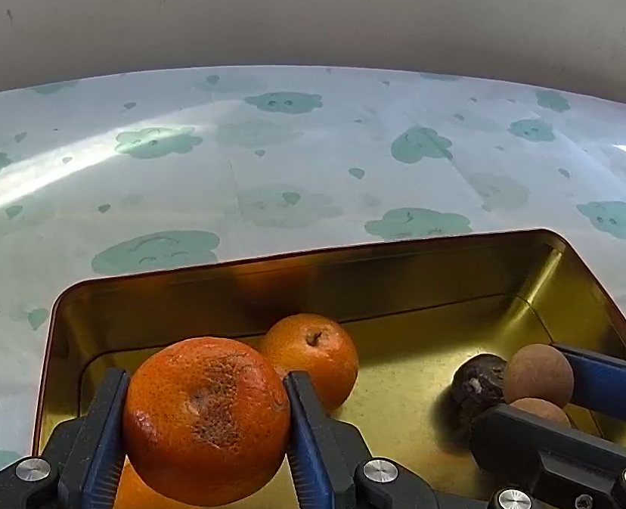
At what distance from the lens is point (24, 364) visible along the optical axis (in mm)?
179

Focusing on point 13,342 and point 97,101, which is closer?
point 13,342

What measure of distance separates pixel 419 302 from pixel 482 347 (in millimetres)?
41

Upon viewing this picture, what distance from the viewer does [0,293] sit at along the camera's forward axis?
0.205m

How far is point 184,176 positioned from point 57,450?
24.1 centimetres

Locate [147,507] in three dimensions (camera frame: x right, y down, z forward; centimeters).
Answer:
(-4.6, 7.6, 11.8)

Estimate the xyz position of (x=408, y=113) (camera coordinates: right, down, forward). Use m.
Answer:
(0.090, -0.124, 0.402)

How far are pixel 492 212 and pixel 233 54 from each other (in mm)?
386

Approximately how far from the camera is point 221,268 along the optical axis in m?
0.175

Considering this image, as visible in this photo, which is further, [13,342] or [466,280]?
[466,280]

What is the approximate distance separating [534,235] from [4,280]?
27.8cm

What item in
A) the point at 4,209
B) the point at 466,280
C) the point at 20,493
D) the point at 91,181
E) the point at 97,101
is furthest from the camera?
the point at 97,101

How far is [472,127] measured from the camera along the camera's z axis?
40.4 cm

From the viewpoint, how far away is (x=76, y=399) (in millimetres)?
162

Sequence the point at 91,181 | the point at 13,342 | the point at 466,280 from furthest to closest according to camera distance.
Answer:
the point at 91,181 → the point at 466,280 → the point at 13,342

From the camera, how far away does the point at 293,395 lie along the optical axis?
10.8 centimetres

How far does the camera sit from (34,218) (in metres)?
0.250

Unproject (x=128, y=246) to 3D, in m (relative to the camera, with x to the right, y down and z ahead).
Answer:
(-0.101, -0.005, 0.243)

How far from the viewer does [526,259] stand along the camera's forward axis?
0.225 m

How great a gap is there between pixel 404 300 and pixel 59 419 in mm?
161

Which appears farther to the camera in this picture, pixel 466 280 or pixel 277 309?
pixel 466 280

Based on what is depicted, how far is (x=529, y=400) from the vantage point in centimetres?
11.7

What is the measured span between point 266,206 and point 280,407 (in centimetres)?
19.4
